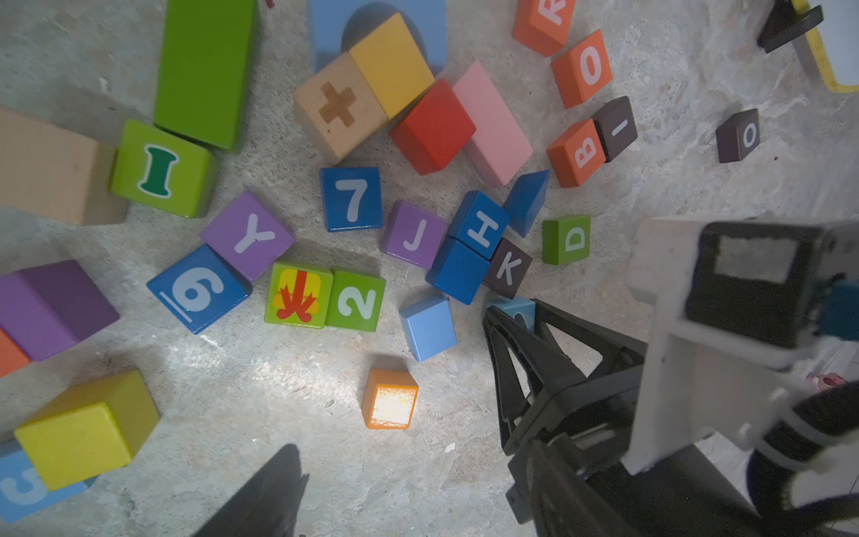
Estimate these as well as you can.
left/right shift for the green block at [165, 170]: left: 10 centimetres
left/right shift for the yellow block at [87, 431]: left: 13 centimetres
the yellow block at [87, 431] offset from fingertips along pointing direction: 2 centimetres
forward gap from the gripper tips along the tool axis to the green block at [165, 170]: 6 centimetres
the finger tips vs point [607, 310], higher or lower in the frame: lower
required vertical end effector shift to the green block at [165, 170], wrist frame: up: 7 centimetres
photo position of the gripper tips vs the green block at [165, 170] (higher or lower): lower
